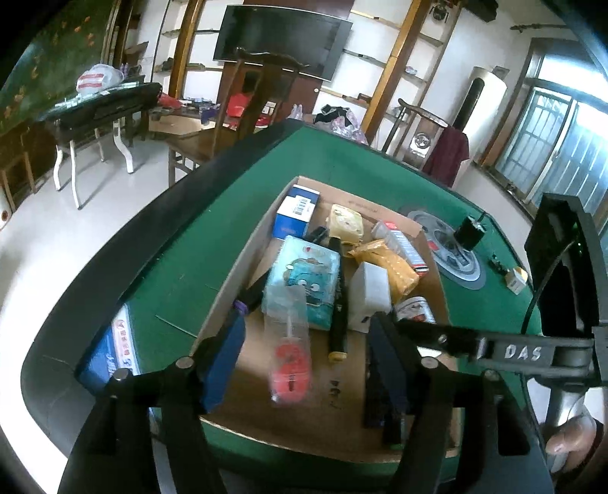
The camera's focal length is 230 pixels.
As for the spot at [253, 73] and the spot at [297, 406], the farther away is the spot at [253, 73].
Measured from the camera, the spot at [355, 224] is 284 mm away.
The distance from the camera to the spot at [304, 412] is 135 mm.
